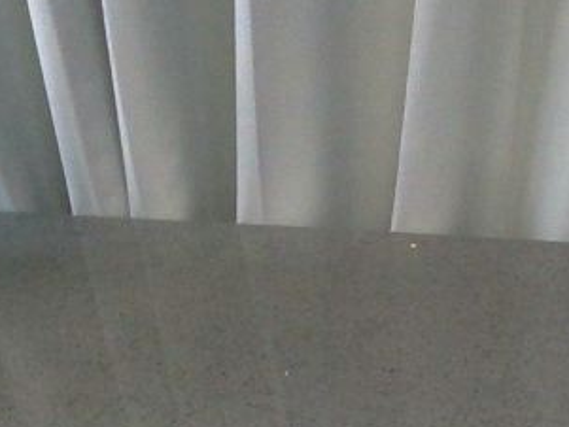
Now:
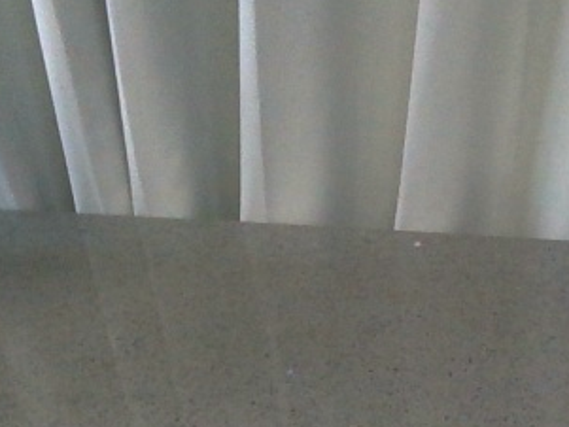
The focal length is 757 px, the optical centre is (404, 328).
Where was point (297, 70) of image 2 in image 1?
[293, 72]
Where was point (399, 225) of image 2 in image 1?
[395, 227]
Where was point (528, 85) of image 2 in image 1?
[524, 87]
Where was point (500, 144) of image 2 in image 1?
[495, 146]
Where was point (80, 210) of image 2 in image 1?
[76, 212]
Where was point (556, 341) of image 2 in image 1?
[552, 342]
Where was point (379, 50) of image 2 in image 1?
[374, 52]
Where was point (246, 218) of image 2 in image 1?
[242, 220]
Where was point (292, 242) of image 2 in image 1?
[288, 244]
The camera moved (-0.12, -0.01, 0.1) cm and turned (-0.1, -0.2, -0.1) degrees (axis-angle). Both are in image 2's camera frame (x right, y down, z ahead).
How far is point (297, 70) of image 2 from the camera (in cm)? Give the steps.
In image 1: (293, 72)
Lens distortion: small
Without the rotation = (293, 72) rotated by (0.1, 0.2, 0.1) degrees = (296, 70)
Parallax in x = 296 - 297 = -1 px, too small to triangulate
Depth ≈ 65.9 cm
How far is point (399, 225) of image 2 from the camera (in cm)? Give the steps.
In image 1: (395, 227)
Lens distortion: small
Without the rotation = (395, 227) rotated by (0.1, 0.2, 0.1) degrees = (398, 226)
Parallax in x = 398 - 399 = -1 px, too small to triangulate
Depth ≈ 74.5 cm
